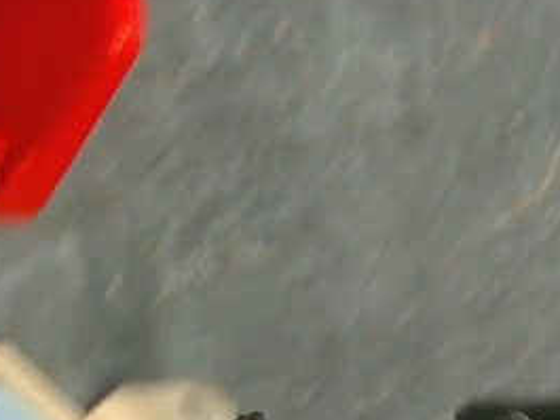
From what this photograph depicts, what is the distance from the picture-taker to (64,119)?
214mm

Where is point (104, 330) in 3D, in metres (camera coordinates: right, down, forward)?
(-0.059, 0.041, 0.287)

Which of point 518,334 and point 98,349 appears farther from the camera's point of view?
point 518,334

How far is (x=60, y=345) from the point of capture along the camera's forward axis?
0.901ft

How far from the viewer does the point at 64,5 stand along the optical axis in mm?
212

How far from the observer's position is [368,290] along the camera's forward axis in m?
0.391

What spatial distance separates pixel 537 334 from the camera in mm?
519

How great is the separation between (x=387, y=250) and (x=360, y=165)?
0.045 metres

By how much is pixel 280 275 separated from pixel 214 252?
0.038 meters

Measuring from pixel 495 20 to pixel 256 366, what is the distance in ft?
0.869

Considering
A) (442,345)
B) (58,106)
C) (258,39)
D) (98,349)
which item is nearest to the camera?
(58,106)

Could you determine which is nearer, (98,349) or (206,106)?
(98,349)

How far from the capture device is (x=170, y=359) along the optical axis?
1.002 ft

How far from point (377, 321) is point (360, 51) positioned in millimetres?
126

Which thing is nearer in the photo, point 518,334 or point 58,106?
point 58,106

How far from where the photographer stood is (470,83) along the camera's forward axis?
1.516 ft

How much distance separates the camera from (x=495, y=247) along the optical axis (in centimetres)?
48.0

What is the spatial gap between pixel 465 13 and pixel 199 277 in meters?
0.236

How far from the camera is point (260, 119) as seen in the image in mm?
344

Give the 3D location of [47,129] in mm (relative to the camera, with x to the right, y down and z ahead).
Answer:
(-56, -19, 217)

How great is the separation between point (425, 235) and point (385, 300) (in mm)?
47

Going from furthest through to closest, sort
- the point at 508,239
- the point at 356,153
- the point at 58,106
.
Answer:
the point at 508,239 → the point at 356,153 → the point at 58,106

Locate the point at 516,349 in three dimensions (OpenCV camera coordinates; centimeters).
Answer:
(14.8, 8.6, 49.9)
